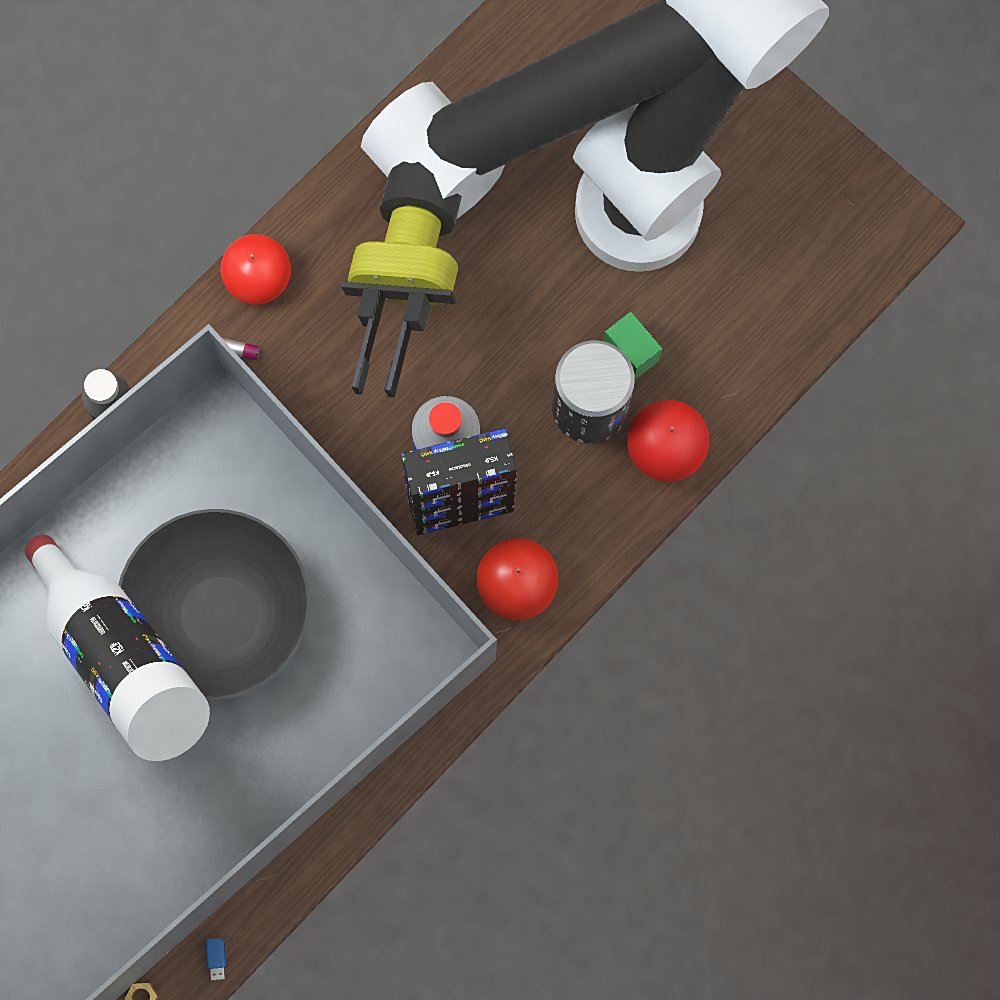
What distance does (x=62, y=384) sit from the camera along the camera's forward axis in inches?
119.81

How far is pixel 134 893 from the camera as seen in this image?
2.128 metres

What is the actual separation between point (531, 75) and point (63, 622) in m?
0.651

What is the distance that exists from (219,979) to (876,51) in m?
1.687

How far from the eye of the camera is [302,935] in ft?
9.467

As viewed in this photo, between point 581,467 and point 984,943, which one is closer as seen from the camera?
point 581,467

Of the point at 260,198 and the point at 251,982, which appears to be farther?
the point at 260,198

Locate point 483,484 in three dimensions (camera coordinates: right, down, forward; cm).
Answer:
(-1.5, -1.4, 207.0)

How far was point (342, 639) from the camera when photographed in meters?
2.183

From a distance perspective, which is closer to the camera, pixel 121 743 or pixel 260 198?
pixel 121 743

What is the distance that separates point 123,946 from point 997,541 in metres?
1.388

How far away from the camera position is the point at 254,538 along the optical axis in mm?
2168

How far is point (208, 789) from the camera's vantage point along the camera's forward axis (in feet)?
7.053

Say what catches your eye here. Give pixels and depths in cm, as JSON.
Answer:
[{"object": "bottle", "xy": [120, 657], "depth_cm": 198.1}, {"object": "plug", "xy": [216, 958], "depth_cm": 210.7}]

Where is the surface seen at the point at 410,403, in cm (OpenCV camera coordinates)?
(-8.8, -9.4, 223.9)

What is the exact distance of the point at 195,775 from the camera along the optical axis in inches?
84.75

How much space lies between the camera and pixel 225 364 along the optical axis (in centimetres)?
221.2

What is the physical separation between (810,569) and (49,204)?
3.720 feet
